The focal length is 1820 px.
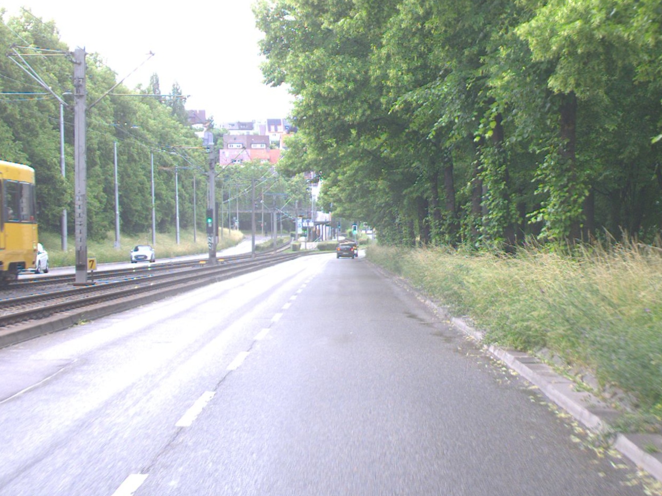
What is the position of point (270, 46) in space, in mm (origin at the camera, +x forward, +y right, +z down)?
(49330, -1639, -5416)

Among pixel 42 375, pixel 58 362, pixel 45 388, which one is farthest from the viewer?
pixel 58 362

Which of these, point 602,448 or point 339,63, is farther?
point 339,63

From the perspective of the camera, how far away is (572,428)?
14166 millimetres

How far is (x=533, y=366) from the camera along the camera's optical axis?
769 inches

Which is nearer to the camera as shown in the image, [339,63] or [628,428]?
[628,428]

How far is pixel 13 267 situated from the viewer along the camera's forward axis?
50.4 metres

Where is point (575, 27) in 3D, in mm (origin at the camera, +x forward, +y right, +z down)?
(23474, 3160, -2838)

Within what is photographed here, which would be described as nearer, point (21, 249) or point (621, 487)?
point (621, 487)

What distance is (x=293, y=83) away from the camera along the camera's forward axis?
57.2 meters

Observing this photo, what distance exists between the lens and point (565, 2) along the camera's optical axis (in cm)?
2344

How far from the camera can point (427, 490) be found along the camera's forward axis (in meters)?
10.8

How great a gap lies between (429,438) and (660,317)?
2.24 m

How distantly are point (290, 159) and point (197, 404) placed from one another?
2371 inches

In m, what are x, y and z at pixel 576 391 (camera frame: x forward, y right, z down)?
(16.38, 2.22, 1.29)

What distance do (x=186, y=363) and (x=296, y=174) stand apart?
5523 cm

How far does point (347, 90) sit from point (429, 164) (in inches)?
912

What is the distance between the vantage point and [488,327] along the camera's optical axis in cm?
2679

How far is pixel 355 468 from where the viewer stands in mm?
11751

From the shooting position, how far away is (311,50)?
159 ft

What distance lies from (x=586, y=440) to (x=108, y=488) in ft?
13.8

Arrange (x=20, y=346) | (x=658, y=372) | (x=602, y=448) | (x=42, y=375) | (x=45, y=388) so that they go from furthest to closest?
(x=20, y=346)
(x=42, y=375)
(x=45, y=388)
(x=602, y=448)
(x=658, y=372)

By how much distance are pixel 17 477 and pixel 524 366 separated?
10.7 m
